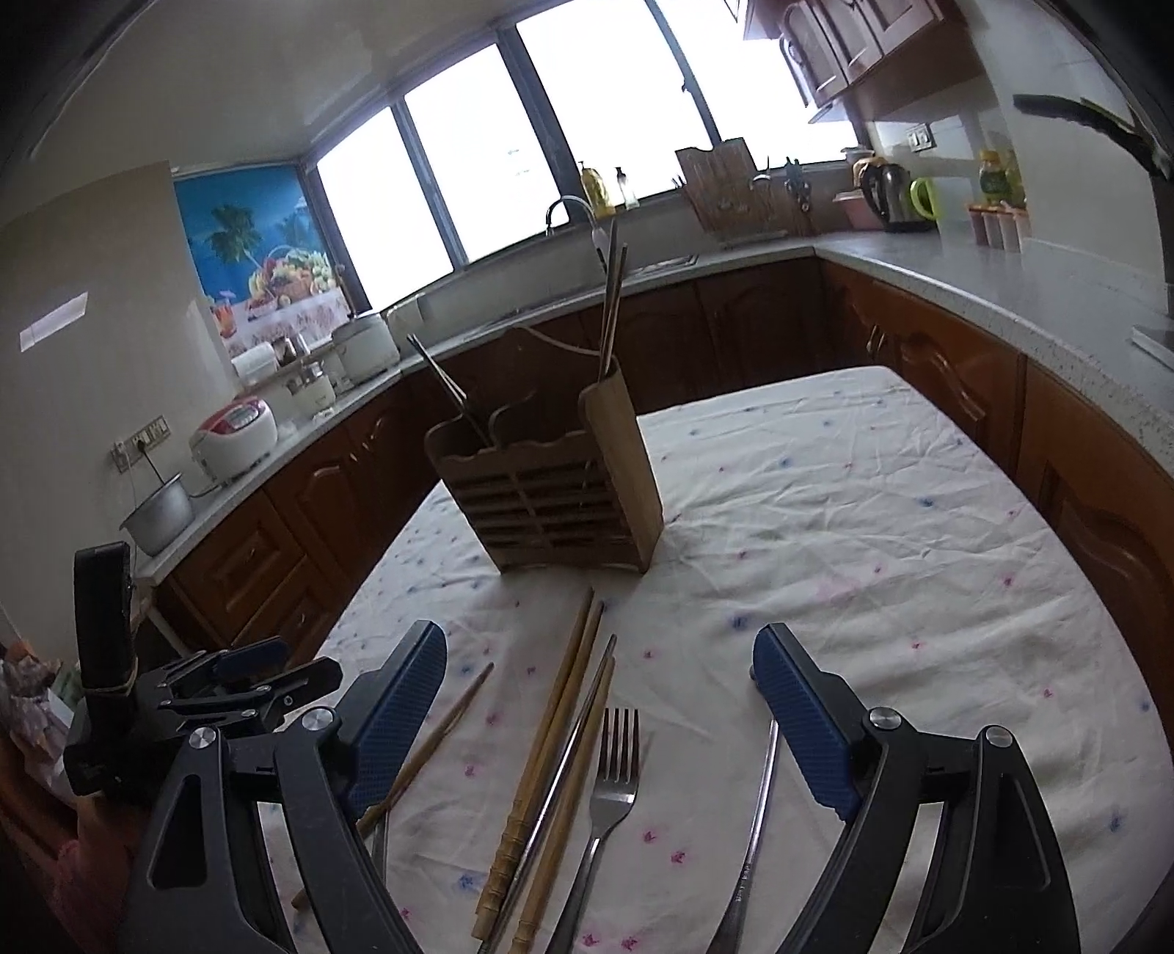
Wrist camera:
Operator: how wide the wooden holder near (564, 485) is?
Options: 8.4 cm | 15.3 cm
Robot: 15.3 cm
Operator: The plain steel fork near (617, 780) to the wooden holder near (564, 485), how far?
Options: 36.9 cm | 18.8 cm
Robot: 18.8 cm
Operator: The floral cloth near (825, 505) to the wooden chopstick near (430, 746), how far?
Options: 32.4 cm | 11.0 cm | 18.9 cm | 55.6 cm
Robot: 32.4 cm
Operator: Say which is more distant from the camera: the wooden holder near (564, 485) or the plain steel fork near (617, 780).
Options: the plain steel fork | the wooden holder
Robot: the wooden holder
